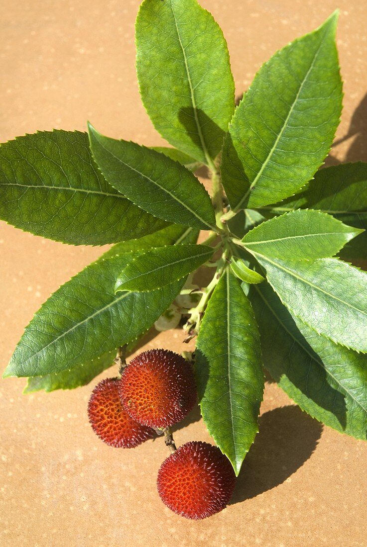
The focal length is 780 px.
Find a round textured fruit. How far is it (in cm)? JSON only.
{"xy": [196, 480], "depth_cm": 21.4}
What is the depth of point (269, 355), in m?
0.226
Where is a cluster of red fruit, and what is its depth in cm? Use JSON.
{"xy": [154, 413], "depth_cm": 21.0}
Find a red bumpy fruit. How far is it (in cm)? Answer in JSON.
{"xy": [158, 388], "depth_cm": 20.9}
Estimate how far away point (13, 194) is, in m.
0.200
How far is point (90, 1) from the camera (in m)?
0.275
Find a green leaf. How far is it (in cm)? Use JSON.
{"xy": [230, 369], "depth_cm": 21.0}
